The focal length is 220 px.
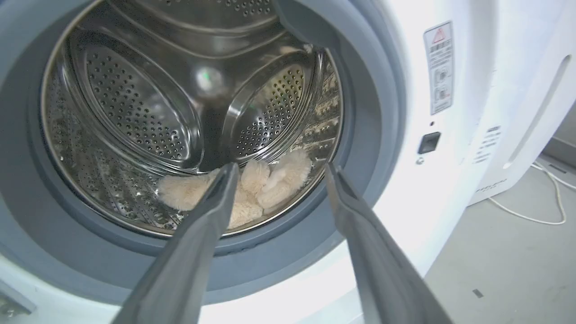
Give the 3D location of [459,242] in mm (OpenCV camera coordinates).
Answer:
(535, 264, 658)

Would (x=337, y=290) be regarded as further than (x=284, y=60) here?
No

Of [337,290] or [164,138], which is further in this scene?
[164,138]

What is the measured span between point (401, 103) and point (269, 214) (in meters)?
0.251

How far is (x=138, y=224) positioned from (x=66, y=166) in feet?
0.356

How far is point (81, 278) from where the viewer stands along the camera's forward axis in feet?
0.605

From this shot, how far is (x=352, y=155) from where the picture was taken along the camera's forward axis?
10.07 inches

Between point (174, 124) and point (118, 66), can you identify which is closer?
point (118, 66)

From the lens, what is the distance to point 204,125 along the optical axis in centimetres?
53.8

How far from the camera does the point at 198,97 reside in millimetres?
501

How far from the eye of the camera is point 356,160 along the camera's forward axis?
25.1 cm

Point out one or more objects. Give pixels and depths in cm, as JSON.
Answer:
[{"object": "plush toy", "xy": [251, 189], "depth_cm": 37.4}]

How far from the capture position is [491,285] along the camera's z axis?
54.9cm

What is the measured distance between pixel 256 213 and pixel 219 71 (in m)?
0.322

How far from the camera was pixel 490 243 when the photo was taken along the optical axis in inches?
25.43

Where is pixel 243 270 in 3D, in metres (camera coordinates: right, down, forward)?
(-0.054, 0.145, 0.280)

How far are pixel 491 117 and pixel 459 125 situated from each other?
0.095 feet

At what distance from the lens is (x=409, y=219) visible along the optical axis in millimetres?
289
